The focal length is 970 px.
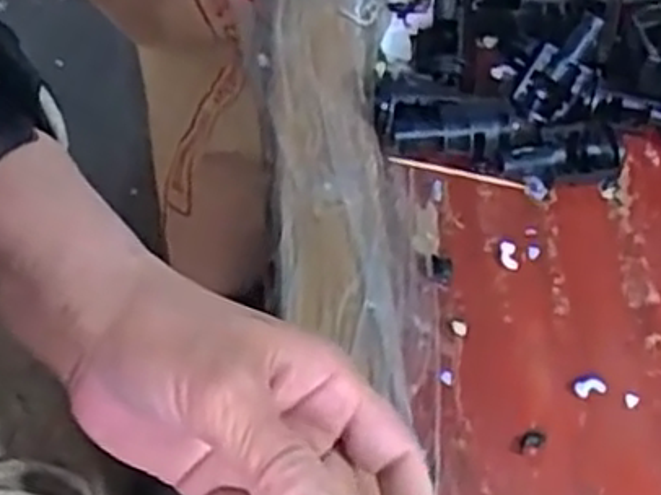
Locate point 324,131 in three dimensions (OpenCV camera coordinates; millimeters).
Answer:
(-2, -49, 407)

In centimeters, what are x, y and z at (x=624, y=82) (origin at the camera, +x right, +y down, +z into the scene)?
(12.8, -7.2, 40.8)

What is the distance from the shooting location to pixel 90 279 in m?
0.298

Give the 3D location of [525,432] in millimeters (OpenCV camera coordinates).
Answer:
(75, 71, 375)

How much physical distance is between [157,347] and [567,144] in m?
0.212

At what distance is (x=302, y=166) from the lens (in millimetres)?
403

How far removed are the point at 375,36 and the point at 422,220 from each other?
0.297ft

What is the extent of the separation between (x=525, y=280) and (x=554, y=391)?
0.048 metres

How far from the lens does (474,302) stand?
397 millimetres

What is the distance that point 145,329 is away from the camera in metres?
0.285

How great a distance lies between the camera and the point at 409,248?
1.334ft

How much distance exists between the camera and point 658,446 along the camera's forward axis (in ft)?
1.217

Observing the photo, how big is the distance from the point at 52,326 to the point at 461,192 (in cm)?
18.6

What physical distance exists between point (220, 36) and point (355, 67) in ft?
2.059

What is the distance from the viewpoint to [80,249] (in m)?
0.303

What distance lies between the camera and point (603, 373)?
38.1cm

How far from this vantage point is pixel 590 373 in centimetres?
38.1

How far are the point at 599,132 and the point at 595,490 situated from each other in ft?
0.493

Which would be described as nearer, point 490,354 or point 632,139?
point 490,354
